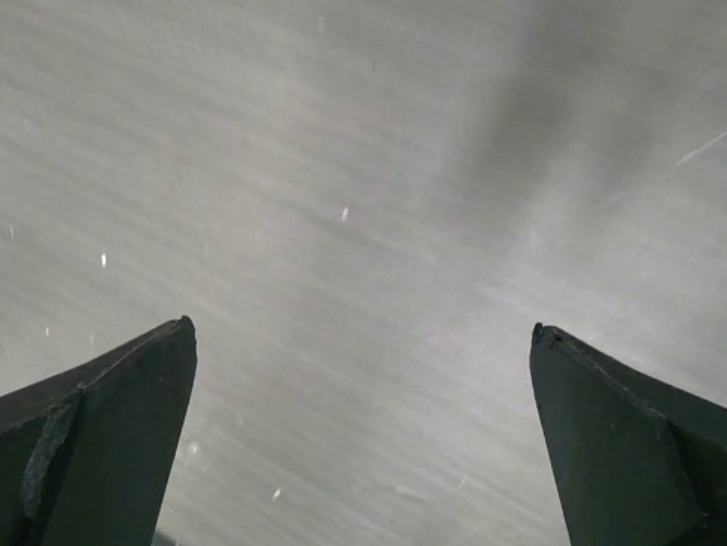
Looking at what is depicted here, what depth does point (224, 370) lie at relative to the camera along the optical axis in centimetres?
36.0

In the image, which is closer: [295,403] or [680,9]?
[680,9]

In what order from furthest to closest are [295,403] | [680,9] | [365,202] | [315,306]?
[295,403] → [315,306] → [365,202] → [680,9]

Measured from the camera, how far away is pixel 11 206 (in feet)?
1.27

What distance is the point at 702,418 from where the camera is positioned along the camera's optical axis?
8.6 centimetres

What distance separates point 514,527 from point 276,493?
150 millimetres

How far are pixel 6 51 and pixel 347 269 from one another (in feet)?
0.82

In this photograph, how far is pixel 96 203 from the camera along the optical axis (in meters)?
0.36

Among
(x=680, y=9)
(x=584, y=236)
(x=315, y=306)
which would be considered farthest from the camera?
(x=315, y=306)

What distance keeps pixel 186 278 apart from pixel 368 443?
0.14 meters

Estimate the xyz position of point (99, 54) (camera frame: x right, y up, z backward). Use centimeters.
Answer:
(-14.9, 12.3, -32.6)

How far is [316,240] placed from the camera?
0.31 metres

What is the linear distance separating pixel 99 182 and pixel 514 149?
0.25 metres

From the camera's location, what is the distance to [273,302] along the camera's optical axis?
33.1 cm

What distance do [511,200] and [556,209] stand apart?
20 mm

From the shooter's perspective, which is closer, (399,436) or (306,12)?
(306,12)

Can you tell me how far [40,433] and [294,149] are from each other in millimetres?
233

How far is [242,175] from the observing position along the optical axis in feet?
1.03

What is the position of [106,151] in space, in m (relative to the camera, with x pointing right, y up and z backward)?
(-0.152, 0.072, -0.344)

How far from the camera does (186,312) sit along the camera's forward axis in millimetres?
358

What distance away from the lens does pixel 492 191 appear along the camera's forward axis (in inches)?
10.55

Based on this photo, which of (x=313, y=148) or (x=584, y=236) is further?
(x=313, y=148)

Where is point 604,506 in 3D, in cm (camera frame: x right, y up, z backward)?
(4.3, -4.1, -10.3)
